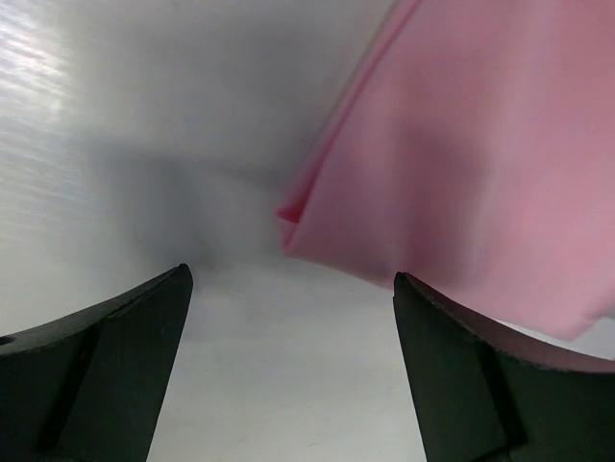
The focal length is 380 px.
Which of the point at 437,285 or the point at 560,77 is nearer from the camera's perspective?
the point at 560,77

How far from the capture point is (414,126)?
5.31 inches

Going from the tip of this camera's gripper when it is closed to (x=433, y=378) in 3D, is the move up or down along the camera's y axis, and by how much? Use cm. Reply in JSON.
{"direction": "down", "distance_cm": 2.2}

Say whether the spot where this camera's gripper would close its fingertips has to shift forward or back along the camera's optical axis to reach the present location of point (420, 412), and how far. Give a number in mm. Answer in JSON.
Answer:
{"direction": "back", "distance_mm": 35}

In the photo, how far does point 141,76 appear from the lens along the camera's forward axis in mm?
108

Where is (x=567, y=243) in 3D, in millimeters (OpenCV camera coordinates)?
(136, 5, 194)

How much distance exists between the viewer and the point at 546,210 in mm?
176

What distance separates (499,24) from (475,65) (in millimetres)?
14

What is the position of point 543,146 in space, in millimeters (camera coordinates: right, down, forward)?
(98, -36, 153)

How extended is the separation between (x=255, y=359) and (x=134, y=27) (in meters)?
0.16

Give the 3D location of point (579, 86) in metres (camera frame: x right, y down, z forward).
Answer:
(0.106, -0.057, 0.143)

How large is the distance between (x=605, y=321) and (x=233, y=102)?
30.7 cm

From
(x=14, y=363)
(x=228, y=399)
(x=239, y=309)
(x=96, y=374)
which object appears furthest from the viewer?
(x=228, y=399)

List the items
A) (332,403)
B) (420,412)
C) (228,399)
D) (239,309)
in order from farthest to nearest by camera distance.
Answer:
1. (332,403)
2. (228,399)
3. (239,309)
4. (420,412)

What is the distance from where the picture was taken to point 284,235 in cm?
15.4

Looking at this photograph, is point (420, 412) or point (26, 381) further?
point (420, 412)

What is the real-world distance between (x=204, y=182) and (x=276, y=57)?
0.158ft

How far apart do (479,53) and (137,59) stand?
10.9 cm

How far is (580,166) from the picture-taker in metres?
0.16

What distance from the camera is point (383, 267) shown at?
0.17 m

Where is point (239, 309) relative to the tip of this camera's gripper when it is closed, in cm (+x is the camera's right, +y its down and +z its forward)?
(-2.5, 1.7, 2.5)

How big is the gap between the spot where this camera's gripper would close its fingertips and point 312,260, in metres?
0.02

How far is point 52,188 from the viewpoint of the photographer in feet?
0.40

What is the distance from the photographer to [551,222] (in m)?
0.18

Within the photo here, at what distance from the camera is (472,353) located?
0.08 m

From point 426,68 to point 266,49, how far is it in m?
0.05
